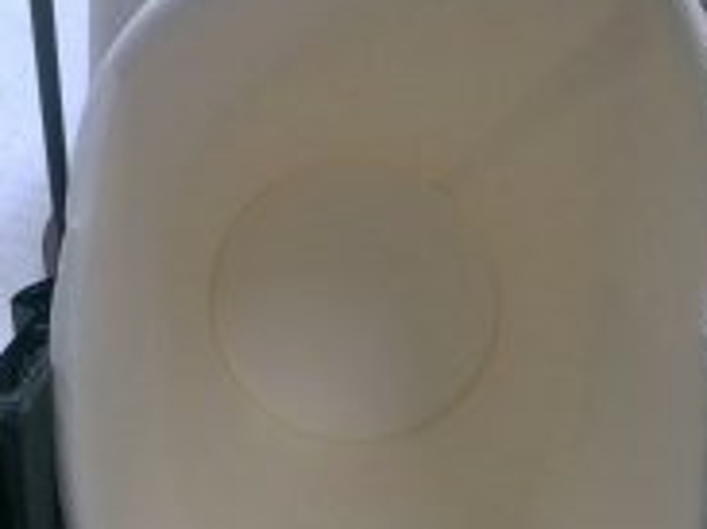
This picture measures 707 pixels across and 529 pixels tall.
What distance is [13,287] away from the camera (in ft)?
0.963

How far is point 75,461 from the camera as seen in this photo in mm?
81

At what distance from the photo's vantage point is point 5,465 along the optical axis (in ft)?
0.236

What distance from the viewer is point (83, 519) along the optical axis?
0.081m

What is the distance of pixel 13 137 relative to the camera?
0.363 metres

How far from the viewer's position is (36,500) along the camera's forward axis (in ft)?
0.251

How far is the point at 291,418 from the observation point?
0.157 meters
